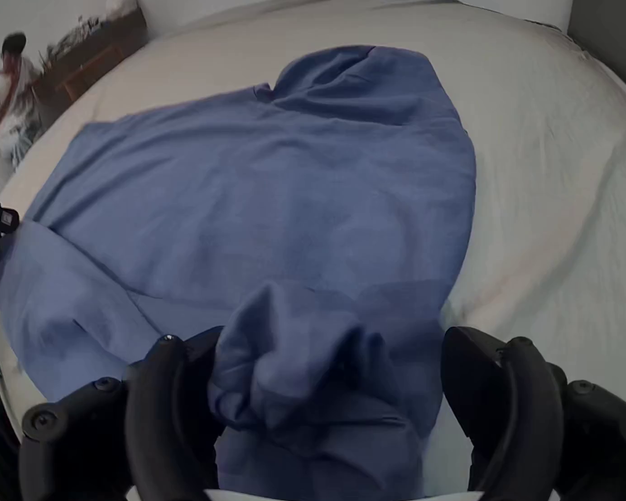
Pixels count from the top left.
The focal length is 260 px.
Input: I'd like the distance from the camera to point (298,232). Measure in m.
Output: I'd say 0.208 m.
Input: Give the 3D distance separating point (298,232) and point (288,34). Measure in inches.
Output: It comes to 18.5 in.
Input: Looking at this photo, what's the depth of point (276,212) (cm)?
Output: 22.0 cm, roughly.
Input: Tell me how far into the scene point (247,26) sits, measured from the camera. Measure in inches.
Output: Somewhere near 20.7 in.
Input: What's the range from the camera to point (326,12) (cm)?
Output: I'd estimate 49.6 cm.
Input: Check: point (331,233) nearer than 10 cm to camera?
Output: No.
